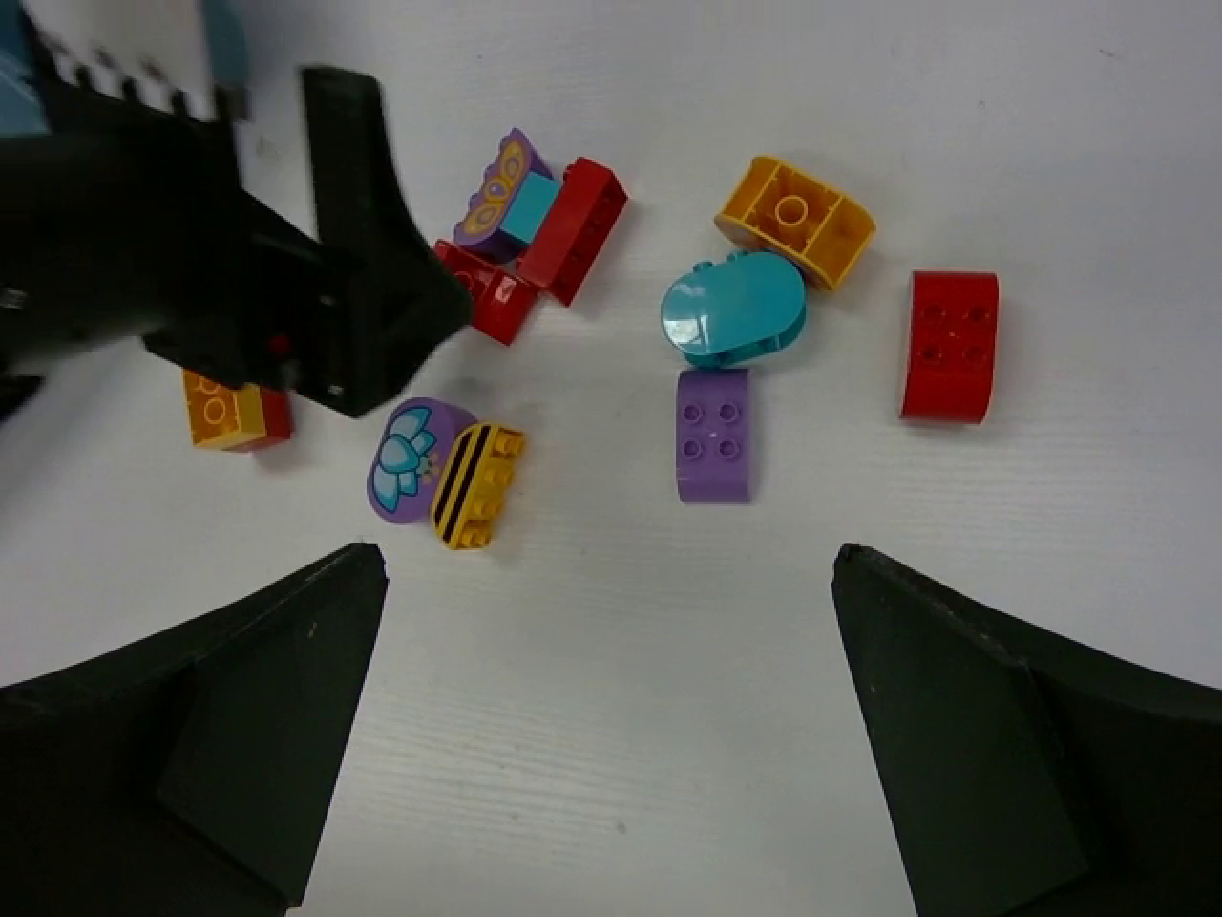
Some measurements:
- check: width of the purple brick seen at 713,438 < 2 centimeters? Yes or no?
- no
- Judging from the image, how far is the teal rounded brick seen at 734,310 from the red brick seen at 949,341? Give it in cm.
- approximately 8.7 centimeters
- Please determine how far apart the orange-and-red brick seen at 231,411 and the orange brick seen at 795,216 are. Give it in cm.
- approximately 29.1 centimeters
- How far does the purple brick seen at 713,438 extend at its longest? Give it in cm.
- approximately 5.9 centimeters
